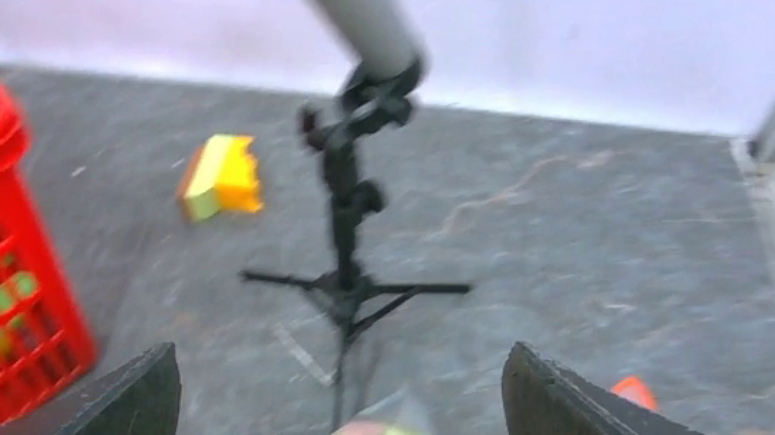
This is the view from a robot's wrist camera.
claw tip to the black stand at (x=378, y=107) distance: 197 mm
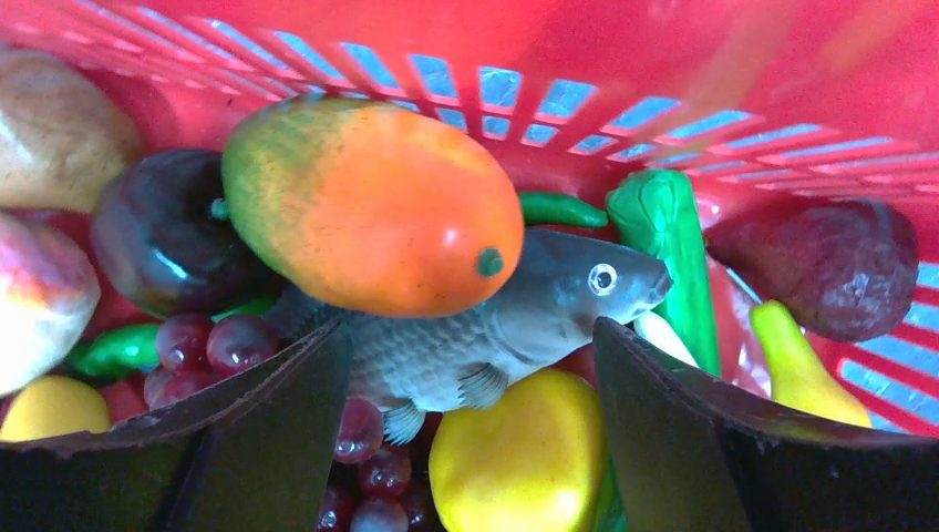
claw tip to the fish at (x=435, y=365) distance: 24 mm
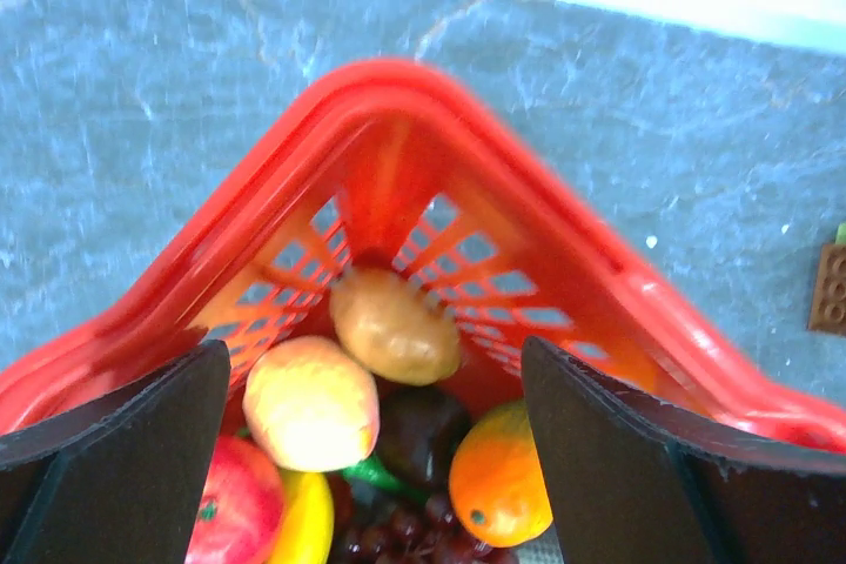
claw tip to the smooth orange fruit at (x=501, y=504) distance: 153 mm
